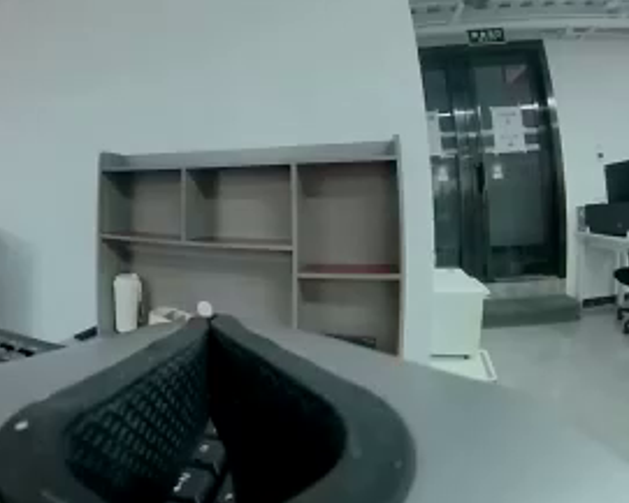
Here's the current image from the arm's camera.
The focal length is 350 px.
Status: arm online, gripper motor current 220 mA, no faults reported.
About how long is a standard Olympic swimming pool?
A standard Olympic swimming pool is 50 metres long.
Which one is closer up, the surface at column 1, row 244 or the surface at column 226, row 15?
surface at column 226, row 15
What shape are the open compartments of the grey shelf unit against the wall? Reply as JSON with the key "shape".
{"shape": "rectangular"}
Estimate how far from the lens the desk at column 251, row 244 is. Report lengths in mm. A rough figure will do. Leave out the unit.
896
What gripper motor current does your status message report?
220 mA
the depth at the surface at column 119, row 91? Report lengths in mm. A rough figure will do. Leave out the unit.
1006
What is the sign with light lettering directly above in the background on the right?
the dark double doors
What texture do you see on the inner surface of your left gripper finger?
It has a raised, grid-like texture.
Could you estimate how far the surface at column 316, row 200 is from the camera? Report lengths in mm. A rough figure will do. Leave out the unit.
976
